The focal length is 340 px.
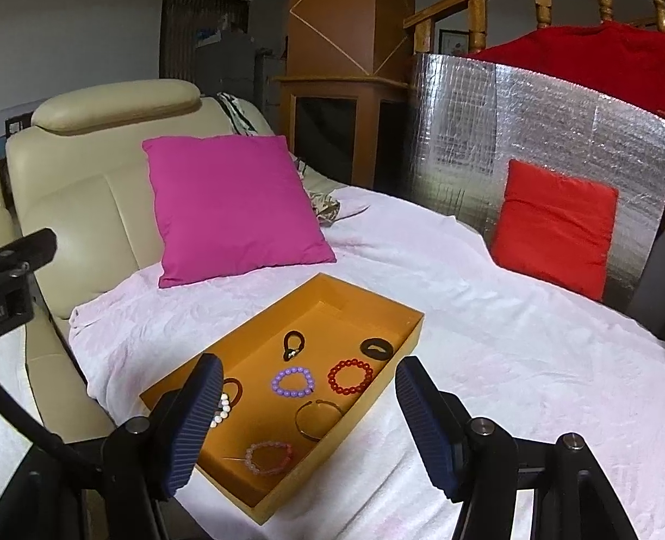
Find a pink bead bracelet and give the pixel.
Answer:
(269, 456)

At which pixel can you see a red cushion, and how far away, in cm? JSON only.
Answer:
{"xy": [554, 224], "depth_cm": 83.8}

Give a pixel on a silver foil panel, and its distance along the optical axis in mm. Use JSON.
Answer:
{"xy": [573, 133], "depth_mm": 804}

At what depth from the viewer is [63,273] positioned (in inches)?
21.06

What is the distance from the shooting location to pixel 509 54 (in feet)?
2.71

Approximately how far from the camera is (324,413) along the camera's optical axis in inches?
15.31

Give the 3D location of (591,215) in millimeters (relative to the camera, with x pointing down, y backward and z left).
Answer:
(-166, -795, -802)

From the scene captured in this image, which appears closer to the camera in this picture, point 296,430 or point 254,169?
point 296,430

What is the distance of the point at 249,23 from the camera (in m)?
4.01

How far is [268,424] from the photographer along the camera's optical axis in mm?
368

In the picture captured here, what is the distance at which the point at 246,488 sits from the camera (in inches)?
11.48

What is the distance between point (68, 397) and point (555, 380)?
0.77 meters

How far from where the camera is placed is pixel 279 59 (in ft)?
13.49

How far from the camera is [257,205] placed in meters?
0.70

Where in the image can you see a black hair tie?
(294, 344)

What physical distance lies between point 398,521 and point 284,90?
130.1 centimetres

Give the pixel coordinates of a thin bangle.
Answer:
(318, 418)

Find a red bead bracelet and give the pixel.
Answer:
(350,378)

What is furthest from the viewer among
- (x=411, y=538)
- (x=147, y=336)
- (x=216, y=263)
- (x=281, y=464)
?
(x=216, y=263)

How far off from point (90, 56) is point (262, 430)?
4320 mm

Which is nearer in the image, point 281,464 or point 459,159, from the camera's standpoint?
point 281,464

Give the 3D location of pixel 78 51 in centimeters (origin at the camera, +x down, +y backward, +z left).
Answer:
(-250.4, -234.0, 279.6)

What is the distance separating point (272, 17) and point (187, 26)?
4.288ft
